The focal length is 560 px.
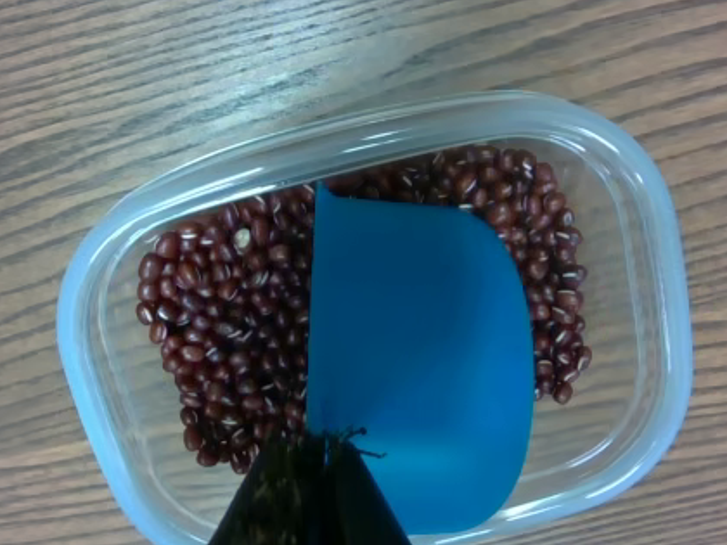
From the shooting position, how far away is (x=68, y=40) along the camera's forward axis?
0.610 feet

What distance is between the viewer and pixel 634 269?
15.0 centimetres

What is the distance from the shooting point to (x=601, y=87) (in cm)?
20.3

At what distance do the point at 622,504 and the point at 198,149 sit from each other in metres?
0.227

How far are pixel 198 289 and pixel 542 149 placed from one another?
0.110 meters

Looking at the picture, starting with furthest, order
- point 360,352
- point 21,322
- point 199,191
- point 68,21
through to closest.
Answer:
point 21,322 → point 68,21 → point 199,191 → point 360,352

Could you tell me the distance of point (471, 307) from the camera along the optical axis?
4.58 inches

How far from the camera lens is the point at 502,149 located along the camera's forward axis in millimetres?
168

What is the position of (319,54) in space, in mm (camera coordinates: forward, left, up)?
(193, 16, 76)

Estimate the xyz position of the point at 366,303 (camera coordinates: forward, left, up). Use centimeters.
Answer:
(11.2, 0.0, -0.6)

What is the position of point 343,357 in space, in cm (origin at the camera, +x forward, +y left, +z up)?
(10.8, 0.4, -1.6)

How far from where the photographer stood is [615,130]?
135 millimetres

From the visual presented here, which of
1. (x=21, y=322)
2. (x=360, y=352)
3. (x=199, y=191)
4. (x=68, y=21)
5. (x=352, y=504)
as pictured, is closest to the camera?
(x=352, y=504)

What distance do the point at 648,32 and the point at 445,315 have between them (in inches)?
5.92

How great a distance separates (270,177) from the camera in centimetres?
13.3

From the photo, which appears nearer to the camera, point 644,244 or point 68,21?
point 644,244

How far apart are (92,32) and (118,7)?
12mm

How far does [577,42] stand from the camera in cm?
19.9

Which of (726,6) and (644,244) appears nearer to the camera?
(644,244)

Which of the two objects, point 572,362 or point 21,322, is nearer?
point 572,362

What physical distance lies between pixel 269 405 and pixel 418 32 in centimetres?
13.8

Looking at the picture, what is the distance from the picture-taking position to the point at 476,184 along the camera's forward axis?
17.2cm

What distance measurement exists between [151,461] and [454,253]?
4.15 inches
